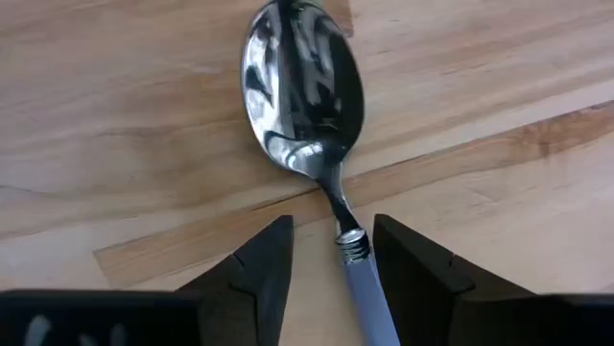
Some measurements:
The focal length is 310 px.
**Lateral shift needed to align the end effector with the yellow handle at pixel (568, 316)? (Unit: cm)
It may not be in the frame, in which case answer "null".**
null

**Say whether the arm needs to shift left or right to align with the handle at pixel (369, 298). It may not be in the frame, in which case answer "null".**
Aligning the TCP with the handle at pixel (369, 298) requires a shift to the right.

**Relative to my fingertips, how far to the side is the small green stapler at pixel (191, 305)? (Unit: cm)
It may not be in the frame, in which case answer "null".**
null

